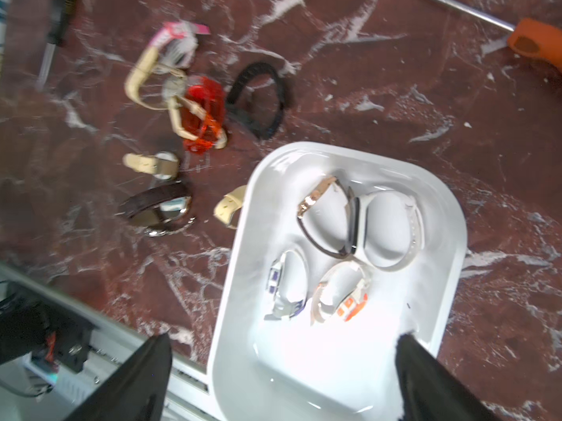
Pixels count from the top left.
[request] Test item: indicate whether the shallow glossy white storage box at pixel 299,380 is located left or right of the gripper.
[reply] right
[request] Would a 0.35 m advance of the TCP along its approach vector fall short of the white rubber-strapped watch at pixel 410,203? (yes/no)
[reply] no
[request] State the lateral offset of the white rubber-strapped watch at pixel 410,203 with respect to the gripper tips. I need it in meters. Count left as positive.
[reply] -0.11
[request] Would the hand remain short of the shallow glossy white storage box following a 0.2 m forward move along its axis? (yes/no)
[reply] no
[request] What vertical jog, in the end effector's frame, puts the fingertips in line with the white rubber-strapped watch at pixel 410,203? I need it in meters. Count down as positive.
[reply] +0.02
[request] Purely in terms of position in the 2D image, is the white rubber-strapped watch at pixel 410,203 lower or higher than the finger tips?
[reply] higher
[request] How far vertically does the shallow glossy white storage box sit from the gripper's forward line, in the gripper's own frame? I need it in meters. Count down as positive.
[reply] +0.19
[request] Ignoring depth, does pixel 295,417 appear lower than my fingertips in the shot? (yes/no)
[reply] yes
